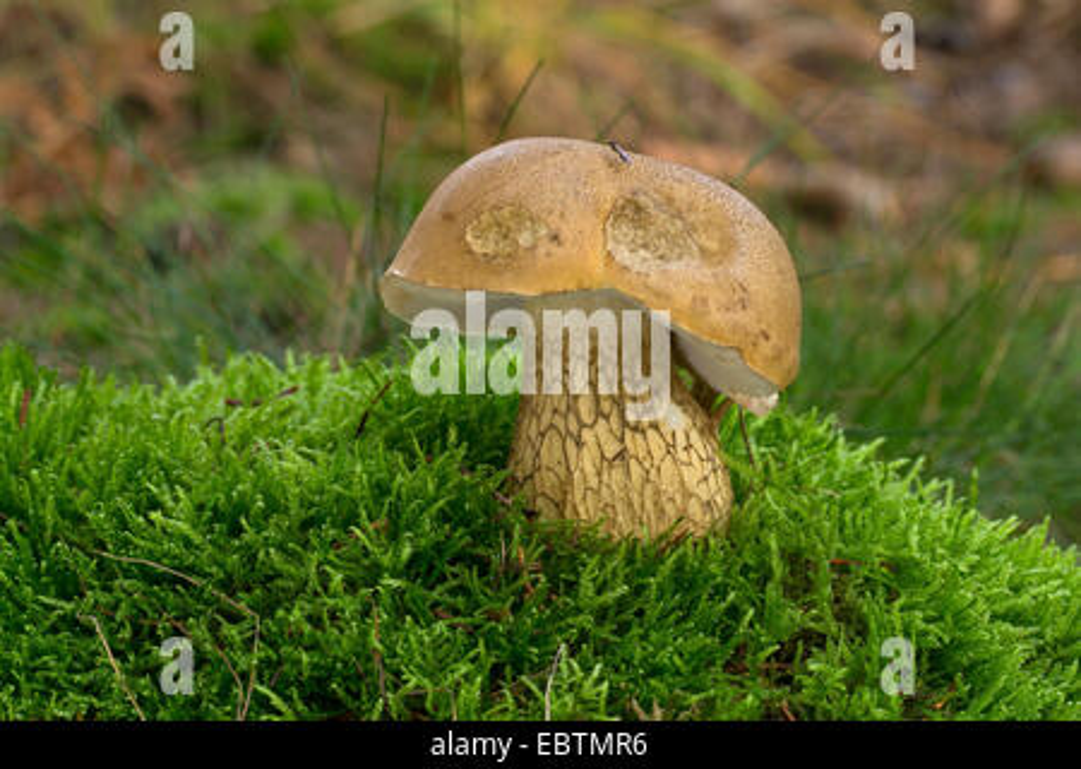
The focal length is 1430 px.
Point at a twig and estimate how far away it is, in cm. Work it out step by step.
Location: (217, 597)
Edges: (90, 551), (258, 662)
Size in the image = sqrt((258 - 90)^2 + (662 - 551)^2) = 201 px
Real size ≈ 5.4 cm
Depth = focal length * real size / size in the image = 1430 * 5.4 / 201 = 38.4 cm
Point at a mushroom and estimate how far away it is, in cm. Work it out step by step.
Location: (616, 267)
Edges: (496, 147), (731, 503)
Size in the image = sqrt((731 - 496)^2 + (503 - 147)^2) = 427 px
Real size ≈ 11.0 cm
Depth = focal length * real size / size in the image = 1430 * 11.0 / 427 = 36.8 cm
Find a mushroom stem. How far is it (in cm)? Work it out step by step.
Location: (618, 457)
Edges: (517, 421), (731, 498)
Size in the image = sqrt((731 - 517)^2 + (498 - 421)^2) = 227 px
Real size ≈ 6.4 cm
Depth = focal length * real size / size in the image = 1430 * 6.4 / 227 = 40.3 cm
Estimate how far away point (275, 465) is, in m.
0.417
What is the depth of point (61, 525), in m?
0.405
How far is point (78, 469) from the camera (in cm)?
42.1
